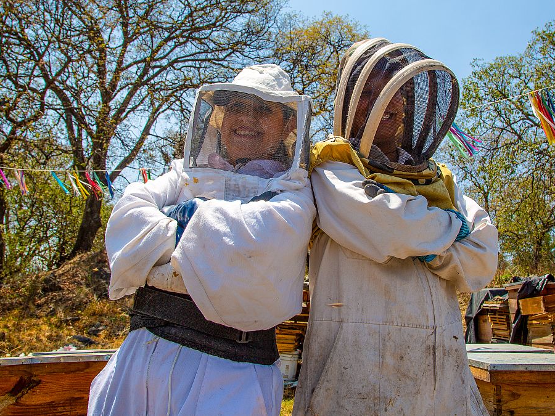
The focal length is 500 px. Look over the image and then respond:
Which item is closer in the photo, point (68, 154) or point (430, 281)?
point (430, 281)

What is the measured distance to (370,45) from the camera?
2.13 m

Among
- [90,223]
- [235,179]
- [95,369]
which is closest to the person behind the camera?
[235,179]

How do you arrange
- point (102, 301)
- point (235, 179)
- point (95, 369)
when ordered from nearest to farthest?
point (235, 179) → point (95, 369) → point (102, 301)

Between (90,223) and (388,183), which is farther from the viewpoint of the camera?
(90,223)

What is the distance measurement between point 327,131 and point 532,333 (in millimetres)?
5930

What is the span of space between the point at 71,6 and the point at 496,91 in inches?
457

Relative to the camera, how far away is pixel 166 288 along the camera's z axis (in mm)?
1586

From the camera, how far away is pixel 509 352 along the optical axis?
3.11 meters

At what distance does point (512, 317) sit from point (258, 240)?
7.13 metres

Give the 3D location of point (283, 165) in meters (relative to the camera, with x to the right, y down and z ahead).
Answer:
(0.02, -0.16, 1.86)

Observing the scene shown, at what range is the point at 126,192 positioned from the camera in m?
1.81

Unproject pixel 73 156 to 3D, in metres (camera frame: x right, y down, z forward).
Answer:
(-4.63, -1.17, 11.63)

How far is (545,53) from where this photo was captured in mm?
14349

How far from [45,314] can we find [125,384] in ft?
30.6

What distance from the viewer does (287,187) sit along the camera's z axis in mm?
1733

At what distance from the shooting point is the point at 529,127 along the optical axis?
44.8ft

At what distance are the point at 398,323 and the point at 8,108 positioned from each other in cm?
1042

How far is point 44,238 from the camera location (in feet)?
44.1

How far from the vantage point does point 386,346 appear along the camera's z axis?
1.78 metres

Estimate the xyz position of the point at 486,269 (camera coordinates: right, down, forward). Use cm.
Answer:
(81, 24, 188)

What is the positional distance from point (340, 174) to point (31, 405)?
2028mm

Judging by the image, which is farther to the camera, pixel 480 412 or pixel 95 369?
pixel 95 369
